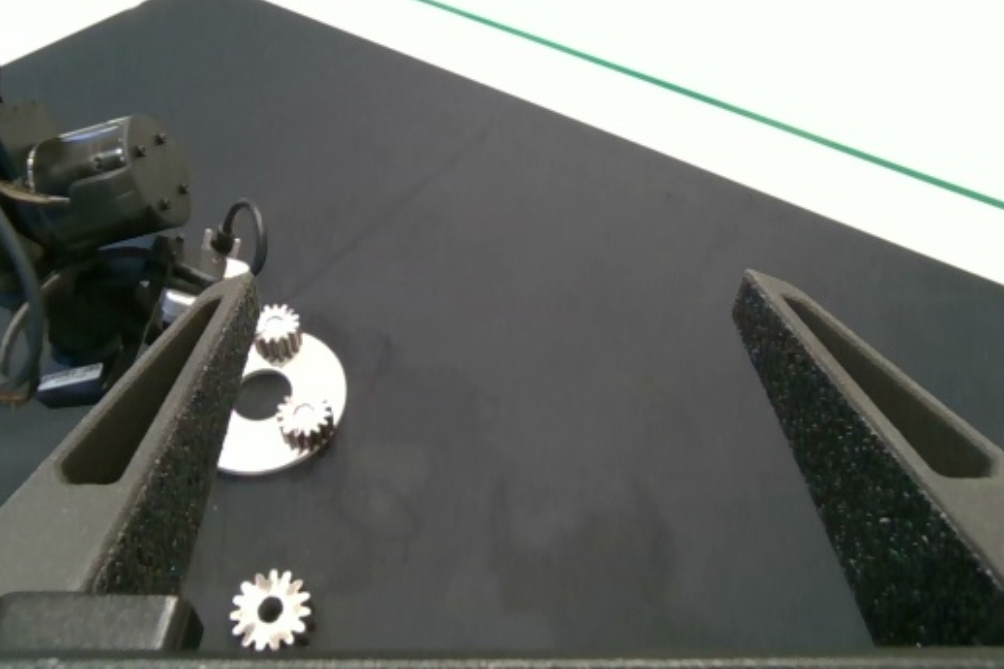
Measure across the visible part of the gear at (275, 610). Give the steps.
Real size ≈ 5.1 cm
Endpoints: (233, 610), (311, 610)
Size in the image = 311 - 233 = 78 px
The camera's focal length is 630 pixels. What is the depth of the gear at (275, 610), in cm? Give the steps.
Distance from the camera = focal length · real size / size in the image = 630 · 5.1 / 78 = 41.2 cm
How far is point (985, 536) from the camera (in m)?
0.069
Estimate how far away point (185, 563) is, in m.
0.089
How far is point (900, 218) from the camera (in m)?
0.688
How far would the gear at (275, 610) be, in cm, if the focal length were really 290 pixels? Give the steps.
Distance from the camera = focal length · real size / size in the image = 290 · 5.1 / 78 = 19.0 cm
